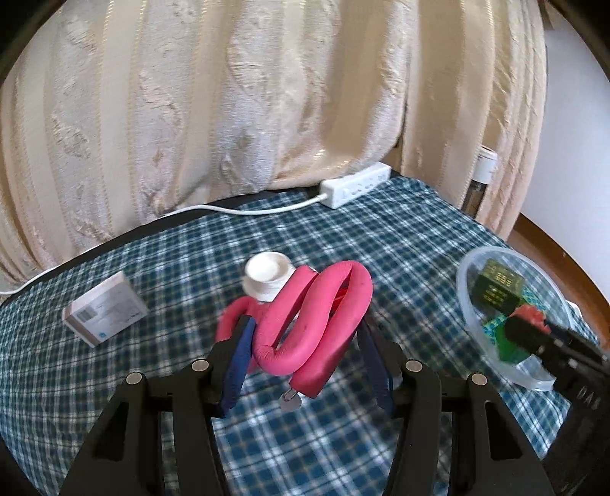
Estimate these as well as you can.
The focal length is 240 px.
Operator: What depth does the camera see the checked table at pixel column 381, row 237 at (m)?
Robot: about 0.332m
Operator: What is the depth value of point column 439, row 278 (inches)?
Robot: about 10.6in
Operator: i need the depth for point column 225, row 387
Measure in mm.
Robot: about 68mm
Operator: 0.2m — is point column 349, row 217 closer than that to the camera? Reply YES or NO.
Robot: NO
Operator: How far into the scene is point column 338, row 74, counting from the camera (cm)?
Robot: about 33.1cm
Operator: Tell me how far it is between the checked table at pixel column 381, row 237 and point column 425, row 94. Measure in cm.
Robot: about 41.4cm
